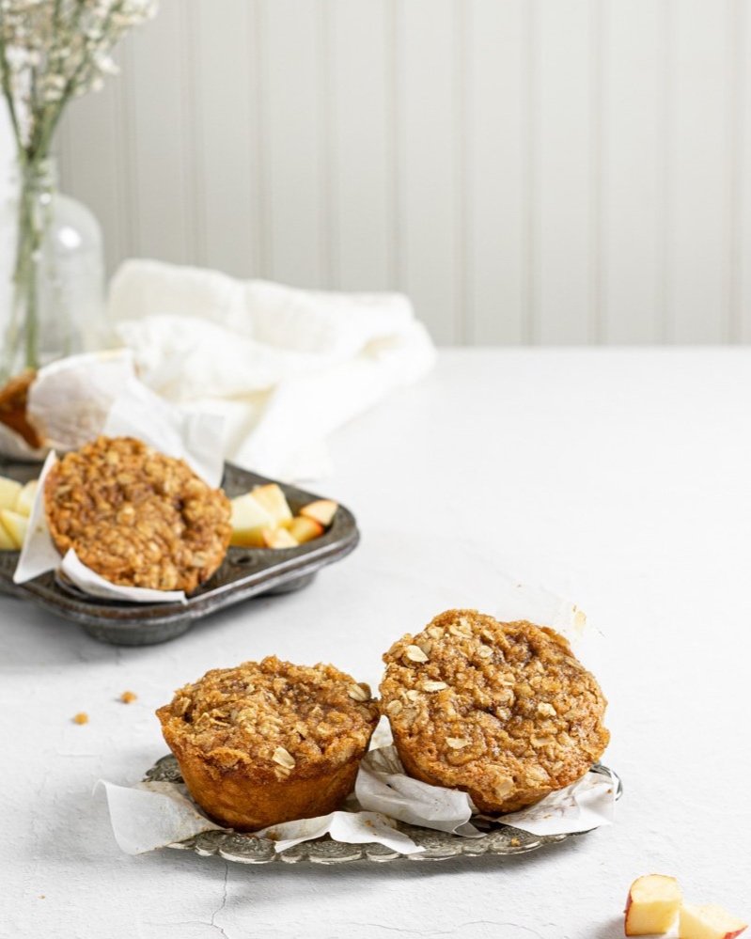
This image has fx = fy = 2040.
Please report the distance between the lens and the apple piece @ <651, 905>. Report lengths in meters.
That's 0.627 m.
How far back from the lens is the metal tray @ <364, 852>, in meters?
Looks like 0.656 m.
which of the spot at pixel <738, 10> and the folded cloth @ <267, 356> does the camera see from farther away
I think the spot at pixel <738, 10>.
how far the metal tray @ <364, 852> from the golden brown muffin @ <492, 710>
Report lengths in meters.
About 0.066 m, straight-line.
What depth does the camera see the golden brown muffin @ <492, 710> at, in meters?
The golden brown muffin @ <492, 710> sits about 0.683 m away.
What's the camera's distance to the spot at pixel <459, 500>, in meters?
Approximately 1.081 m.
